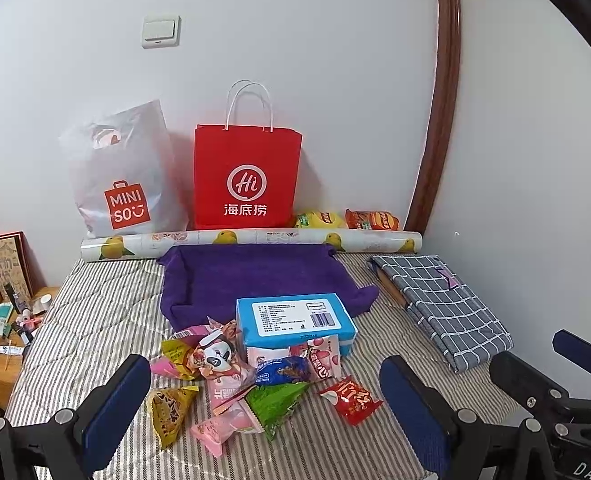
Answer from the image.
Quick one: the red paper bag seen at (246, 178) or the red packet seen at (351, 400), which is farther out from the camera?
red paper bag
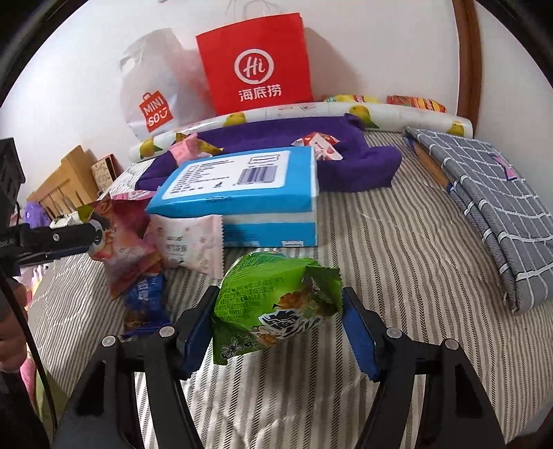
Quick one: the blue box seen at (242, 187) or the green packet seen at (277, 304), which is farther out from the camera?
blue box
